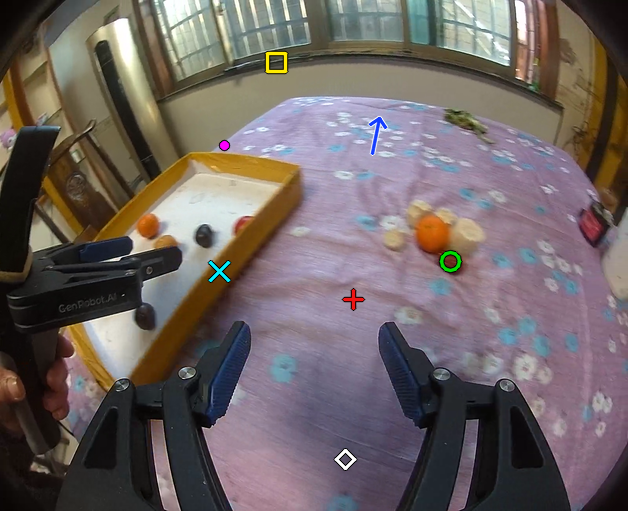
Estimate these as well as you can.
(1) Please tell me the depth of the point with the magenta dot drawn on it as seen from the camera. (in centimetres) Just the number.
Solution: 45.4
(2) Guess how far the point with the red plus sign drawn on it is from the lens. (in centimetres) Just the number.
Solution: 20.0
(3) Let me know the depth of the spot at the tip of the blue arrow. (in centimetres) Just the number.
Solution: 44.6
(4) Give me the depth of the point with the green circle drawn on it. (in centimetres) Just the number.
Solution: 19.3
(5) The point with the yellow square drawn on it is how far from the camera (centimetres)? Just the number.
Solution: 100.8
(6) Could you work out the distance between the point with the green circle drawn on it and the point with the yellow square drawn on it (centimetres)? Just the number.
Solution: 143.3
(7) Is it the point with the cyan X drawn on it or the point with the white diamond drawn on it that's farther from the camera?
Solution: point with the cyan X drawn on it
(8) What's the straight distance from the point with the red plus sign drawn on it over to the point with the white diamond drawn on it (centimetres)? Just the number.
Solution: 12.9
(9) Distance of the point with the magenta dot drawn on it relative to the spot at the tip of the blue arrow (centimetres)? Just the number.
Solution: 34.2
